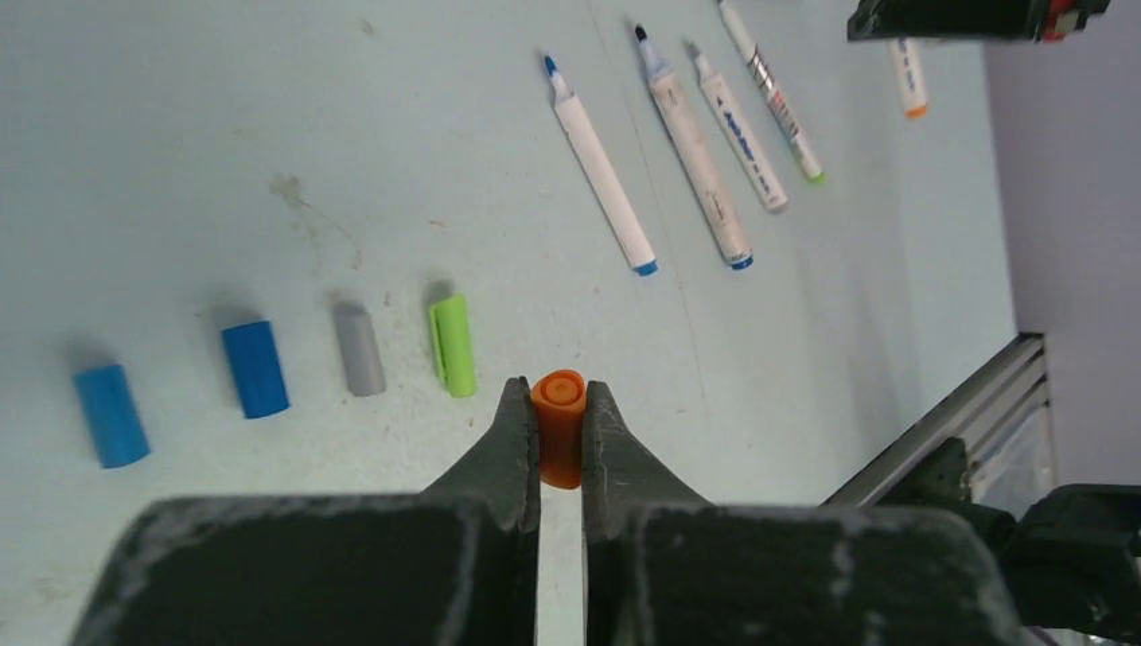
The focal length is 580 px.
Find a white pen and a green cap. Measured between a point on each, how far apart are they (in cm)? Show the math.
White pen: at (568, 106), depth ≈ 26.2 cm
Green cap: at (450, 310), depth ≈ 23.0 cm
Offset in the image plane ≈ 10.4 cm
Depth offset = 26.2 - 23.0 = 3.2 cm
Straight-line distance = √(offset in the image plane² + depth offset²) = √(10.4² + 3.2²) = 10.9 cm
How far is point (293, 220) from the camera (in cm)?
20.7
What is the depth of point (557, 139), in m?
0.268
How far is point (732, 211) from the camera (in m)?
0.316
